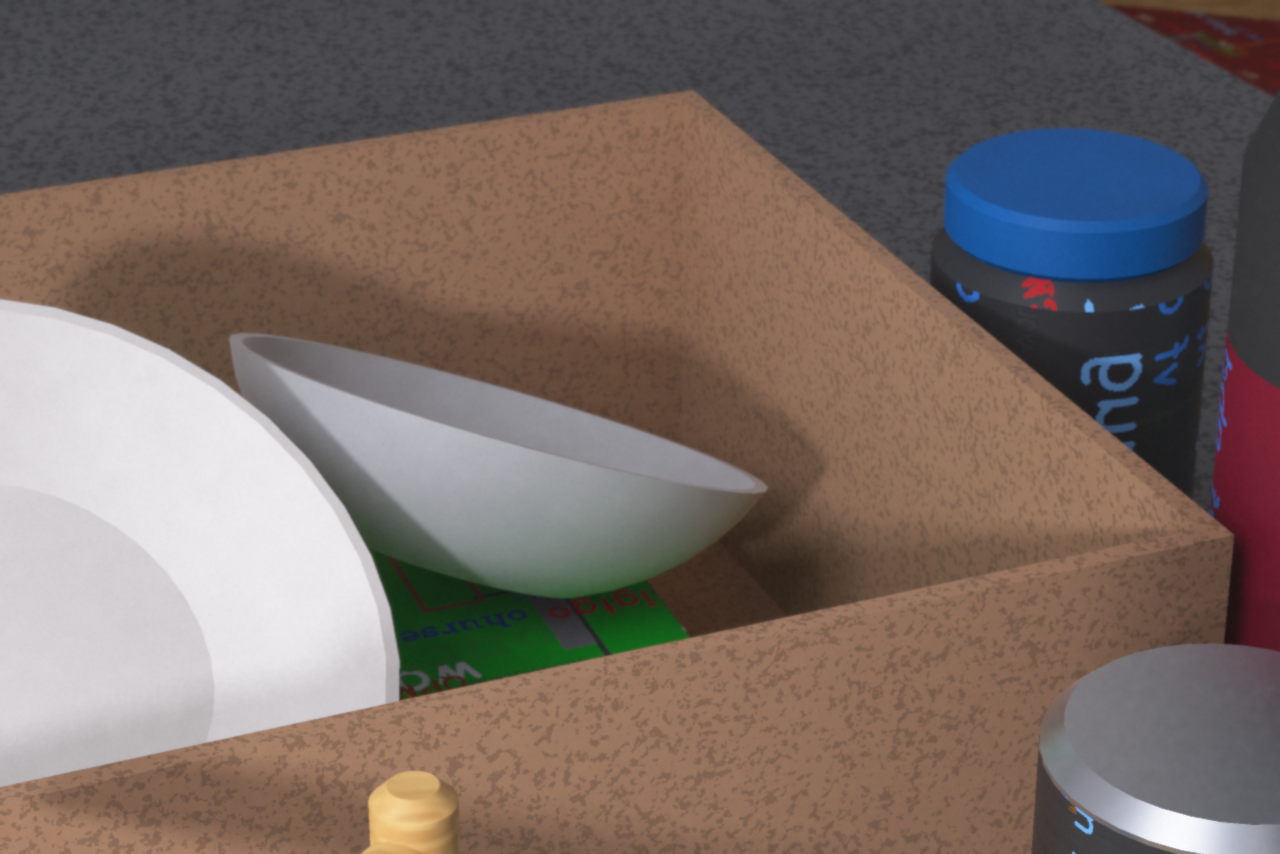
Q: Quick one: the bowl located at [486, 481] nearer the lens than the surface at [851, 70]? Write 1 for yes and 0 for no.
A: 1
Q: Now find how far the surface at [367, 437] is from the bowl located at [486, 481]. Answer in cm.
A: That's roughly 2.8cm.
Q: Check which of the surface at [653, 117] and the surface at [549, 24] is farther from the camera.
A: The surface at [549, 24] is more distant.
Q: From where this photo was taken, how far away is the surface at [578, 248]? Answer in cm.
A: The surface at [578, 248] sits about 82.7cm away.
Q: Find which of the surface at [758, 556] and the surface at [367, 437] lies farther from the camera.
A: The farther one is the surface at [758, 556].
Q: Give me the depth of the surface at [1035, 312]. Answer in cm.
A: Close to 71.0cm.
